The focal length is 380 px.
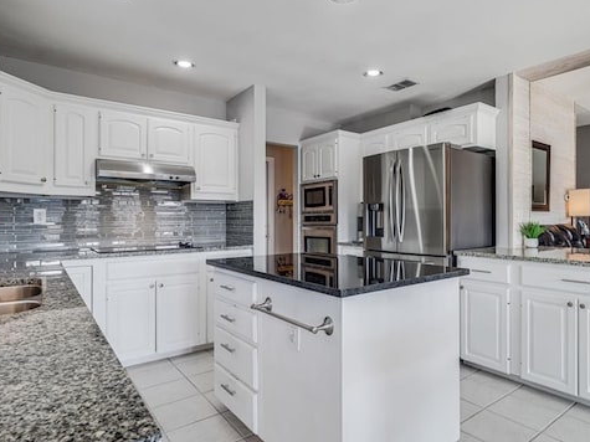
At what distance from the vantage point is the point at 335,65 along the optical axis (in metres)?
3.25

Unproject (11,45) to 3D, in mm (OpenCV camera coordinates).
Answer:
(-2082, -1299, 3050)

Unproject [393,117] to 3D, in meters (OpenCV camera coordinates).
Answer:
(1.19, -1.24, 4.54)

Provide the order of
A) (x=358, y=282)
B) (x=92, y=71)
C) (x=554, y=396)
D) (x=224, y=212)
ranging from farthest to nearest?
1. (x=224, y=212)
2. (x=92, y=71)
3. (x=554, y=396)
4. (x=358, y=282)

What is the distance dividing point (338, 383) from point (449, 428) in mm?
783

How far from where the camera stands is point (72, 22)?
8.77ft

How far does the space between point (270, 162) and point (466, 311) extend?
3.86m

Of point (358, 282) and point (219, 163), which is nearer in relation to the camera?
point (358, 282)

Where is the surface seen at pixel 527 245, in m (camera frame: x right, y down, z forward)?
(1.95, 0.20, 3.05)

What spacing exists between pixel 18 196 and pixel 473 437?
12.0 ft

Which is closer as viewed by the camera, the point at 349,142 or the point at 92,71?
the point at 92,71

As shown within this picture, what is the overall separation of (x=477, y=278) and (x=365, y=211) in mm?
1343

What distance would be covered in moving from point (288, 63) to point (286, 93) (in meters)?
0.78

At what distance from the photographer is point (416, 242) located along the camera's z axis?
3303 millimetres

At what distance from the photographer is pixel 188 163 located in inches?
147

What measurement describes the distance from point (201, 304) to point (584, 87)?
183 inches

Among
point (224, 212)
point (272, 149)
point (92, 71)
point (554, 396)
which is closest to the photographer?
point (554, 396)

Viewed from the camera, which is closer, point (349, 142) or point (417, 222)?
point (417, 222)

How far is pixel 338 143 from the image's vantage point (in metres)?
4.29

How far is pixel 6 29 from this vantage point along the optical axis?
2.81 meters

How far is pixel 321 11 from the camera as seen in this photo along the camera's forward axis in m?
2.43

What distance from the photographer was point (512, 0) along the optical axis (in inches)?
86.8

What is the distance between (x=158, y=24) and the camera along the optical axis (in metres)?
2.65
